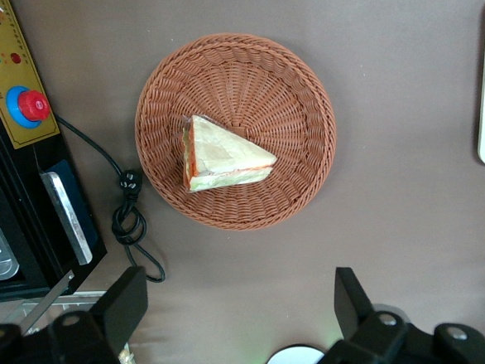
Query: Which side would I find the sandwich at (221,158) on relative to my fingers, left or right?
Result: left
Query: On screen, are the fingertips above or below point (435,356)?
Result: above
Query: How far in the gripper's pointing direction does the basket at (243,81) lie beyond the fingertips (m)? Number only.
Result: 0.341
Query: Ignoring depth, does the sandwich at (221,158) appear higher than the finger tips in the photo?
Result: yes
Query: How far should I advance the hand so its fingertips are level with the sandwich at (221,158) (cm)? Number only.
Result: 27.6
